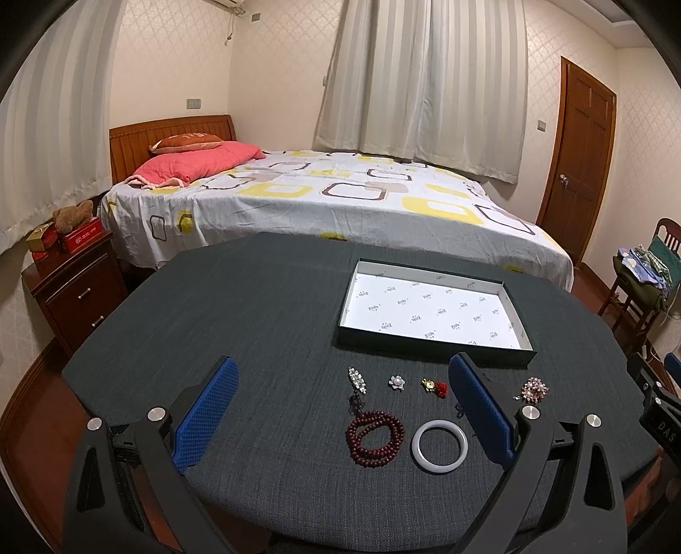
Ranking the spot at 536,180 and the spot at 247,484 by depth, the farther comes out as the spot at 536,180.
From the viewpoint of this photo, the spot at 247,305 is 43.8 cm away.
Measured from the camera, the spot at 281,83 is 164.9 cm away.
